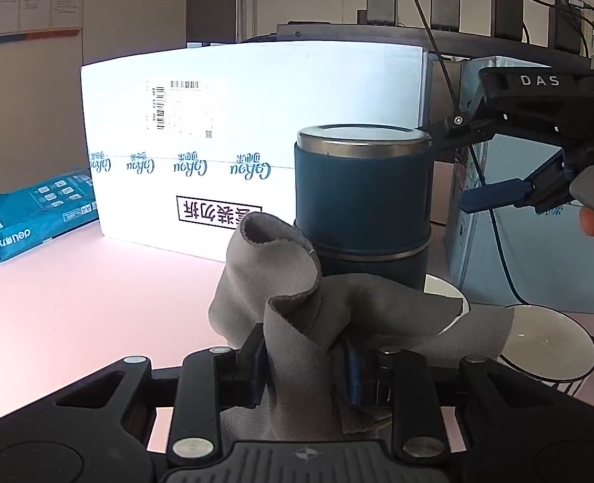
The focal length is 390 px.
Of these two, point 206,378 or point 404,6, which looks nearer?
point 206,378

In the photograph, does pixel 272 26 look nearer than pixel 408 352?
No

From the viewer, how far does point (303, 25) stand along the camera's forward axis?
0.47 m

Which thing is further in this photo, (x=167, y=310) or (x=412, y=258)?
(x=167, y=310)

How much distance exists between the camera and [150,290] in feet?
1.50

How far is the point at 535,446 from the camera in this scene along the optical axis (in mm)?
55

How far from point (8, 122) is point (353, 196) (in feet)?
6.74

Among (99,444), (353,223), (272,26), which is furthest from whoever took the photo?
(272,26)

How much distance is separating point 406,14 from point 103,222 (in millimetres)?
3707

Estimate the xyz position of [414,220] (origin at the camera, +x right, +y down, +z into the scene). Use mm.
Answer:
(48, -9, 156)

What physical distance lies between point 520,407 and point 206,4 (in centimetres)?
375.8

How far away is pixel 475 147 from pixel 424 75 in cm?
9.4

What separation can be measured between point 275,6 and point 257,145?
3986 mm

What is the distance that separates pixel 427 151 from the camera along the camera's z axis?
0.15 m

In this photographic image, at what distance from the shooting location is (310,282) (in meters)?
0.13

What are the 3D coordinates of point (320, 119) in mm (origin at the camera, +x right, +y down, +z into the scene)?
(24, -127, 394)

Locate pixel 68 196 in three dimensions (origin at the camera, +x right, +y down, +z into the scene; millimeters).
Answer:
(-423, -83, 635)

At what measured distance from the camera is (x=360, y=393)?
0.10m

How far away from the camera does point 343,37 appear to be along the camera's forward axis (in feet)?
1.48

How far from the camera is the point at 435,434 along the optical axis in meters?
0.07

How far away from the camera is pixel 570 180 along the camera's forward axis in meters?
0.20

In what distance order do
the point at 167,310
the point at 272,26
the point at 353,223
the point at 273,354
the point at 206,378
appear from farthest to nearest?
the point at 272,26
the point at 167,310
the point at 353,223
the point at 273,354
the point at 206,378

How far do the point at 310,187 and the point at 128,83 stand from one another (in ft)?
1.38
